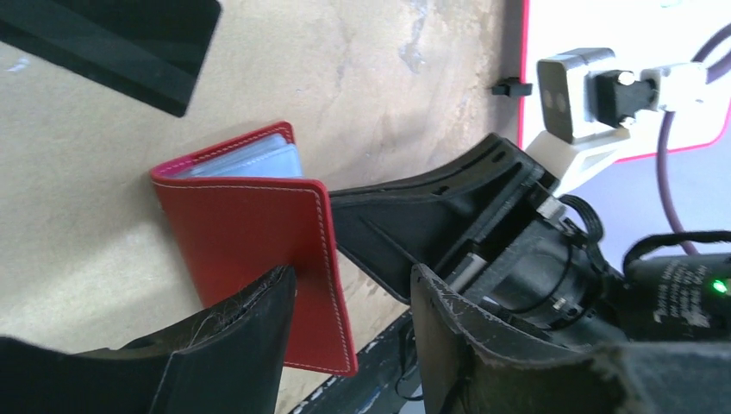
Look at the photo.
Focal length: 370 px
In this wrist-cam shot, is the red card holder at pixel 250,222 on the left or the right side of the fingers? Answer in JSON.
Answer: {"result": "left"}
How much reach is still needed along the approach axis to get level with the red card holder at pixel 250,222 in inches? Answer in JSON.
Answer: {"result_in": 0.3}
